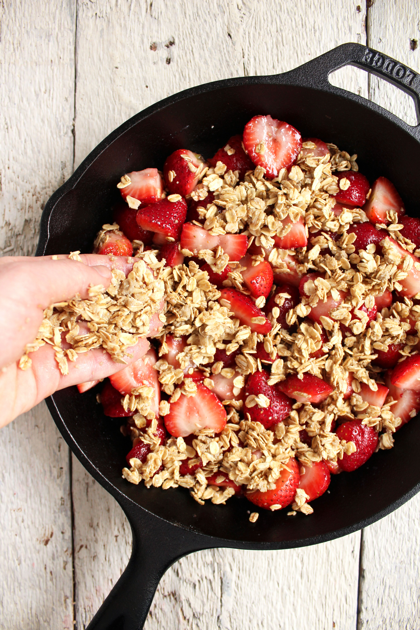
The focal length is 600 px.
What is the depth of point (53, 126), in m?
0.476
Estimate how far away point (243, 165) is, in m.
0.448
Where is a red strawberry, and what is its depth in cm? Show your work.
Location: (139, 378)
Endpoints: (124, 367), (160, 394)
Apparent size = √((160 - 124)² + (394 - 367)²) = 45 px
True size ≈ 3.1 cm
Depth = focal length · true size / apparent size = 600 · 3.1 / 45 = 41.3 cm
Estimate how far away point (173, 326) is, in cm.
42.3
